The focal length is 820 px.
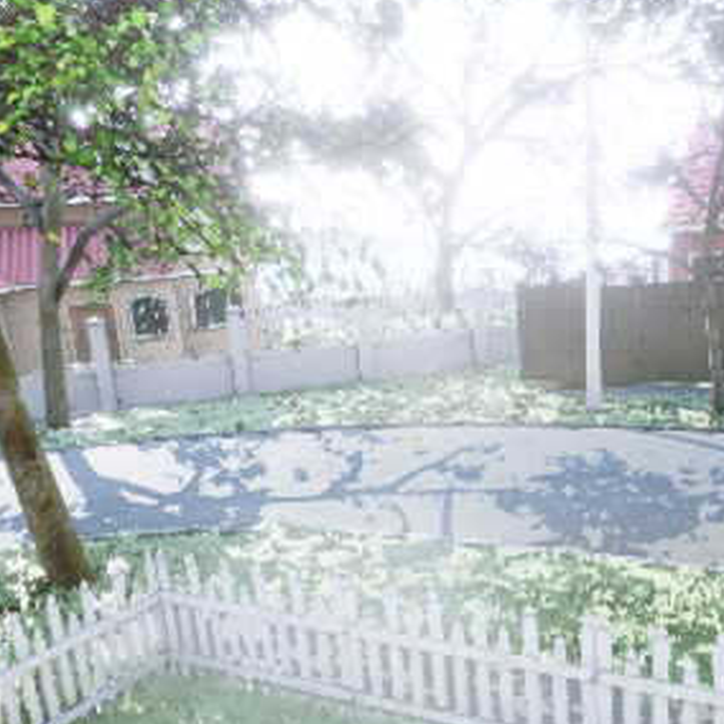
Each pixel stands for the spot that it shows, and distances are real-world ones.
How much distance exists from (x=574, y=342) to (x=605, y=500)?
9670 millimetres

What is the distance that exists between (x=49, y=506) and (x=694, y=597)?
7343 mm

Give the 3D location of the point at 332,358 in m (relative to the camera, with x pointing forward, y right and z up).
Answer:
(24.63, -0.80, -0.04)

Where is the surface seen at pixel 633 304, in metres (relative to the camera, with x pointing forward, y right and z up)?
(19.75, 6.64, 1.29)

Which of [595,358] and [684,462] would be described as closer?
[684,462]

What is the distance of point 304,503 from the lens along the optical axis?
509 inches

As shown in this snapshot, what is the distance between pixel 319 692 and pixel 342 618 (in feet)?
2.51

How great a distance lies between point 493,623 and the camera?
7.80 meters

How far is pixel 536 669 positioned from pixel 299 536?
615 cm

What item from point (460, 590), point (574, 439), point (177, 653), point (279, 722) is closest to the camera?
point (279, 722)

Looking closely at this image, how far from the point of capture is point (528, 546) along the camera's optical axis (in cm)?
972

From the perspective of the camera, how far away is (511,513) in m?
11.4

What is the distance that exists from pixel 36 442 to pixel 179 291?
2426 cm

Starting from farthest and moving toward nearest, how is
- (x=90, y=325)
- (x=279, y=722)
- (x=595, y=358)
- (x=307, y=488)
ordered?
(x=90, y=325), (x=595, y=358), (x=307, y=488), (x=279, y=722)

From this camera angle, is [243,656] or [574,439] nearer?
[243,656]

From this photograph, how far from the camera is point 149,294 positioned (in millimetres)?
31218

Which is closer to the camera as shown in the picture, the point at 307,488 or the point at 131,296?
the point at 307,488

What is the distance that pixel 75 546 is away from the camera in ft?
32.5

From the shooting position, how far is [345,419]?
19.1 meters

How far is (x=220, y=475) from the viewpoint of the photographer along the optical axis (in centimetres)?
1520

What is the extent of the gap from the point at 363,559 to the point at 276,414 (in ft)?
35.6

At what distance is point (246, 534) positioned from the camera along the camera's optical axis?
11.6 m

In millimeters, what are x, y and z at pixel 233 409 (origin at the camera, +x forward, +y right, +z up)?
(21222, -3234, -1345)
